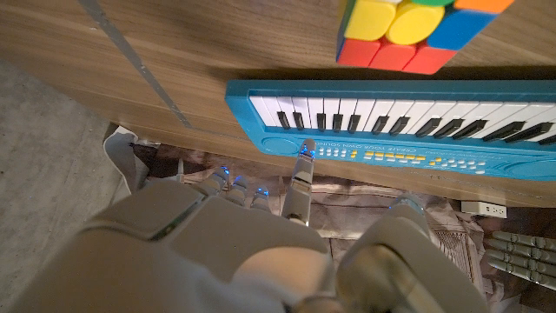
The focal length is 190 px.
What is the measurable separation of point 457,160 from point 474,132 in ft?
0.214

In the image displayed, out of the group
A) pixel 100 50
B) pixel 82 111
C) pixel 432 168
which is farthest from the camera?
pixel 82 111

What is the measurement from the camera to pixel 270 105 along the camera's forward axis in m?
0.216

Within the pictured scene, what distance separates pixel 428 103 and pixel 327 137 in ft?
0.359

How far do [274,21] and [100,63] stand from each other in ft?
0.837

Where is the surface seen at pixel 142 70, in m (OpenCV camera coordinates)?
(-0.183, -0.112, 0.254)

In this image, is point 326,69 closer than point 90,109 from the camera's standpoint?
Yes

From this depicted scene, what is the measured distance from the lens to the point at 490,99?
0.160m

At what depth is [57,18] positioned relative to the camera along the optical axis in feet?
0.618

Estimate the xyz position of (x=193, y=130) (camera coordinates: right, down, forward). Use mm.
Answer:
(-213, -72, 467)

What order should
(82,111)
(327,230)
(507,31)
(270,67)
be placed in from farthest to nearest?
(327,230), (82,111), (270,67), (507,31)

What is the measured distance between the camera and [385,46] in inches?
3.68

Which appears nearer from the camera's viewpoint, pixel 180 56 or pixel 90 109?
pixel 180 56

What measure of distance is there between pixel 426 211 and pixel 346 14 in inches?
36.64

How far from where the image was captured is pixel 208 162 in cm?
67.4

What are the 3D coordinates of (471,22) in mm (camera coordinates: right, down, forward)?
(75, -52, 77)

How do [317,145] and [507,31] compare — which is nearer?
[507,31]

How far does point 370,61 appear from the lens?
0.104 meters

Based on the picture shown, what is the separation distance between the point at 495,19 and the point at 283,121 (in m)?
0.180

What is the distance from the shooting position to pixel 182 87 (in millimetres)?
277

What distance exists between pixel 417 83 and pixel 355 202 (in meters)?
0.672

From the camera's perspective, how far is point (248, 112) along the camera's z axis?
232mm

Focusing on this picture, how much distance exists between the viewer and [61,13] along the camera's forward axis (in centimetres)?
18.1
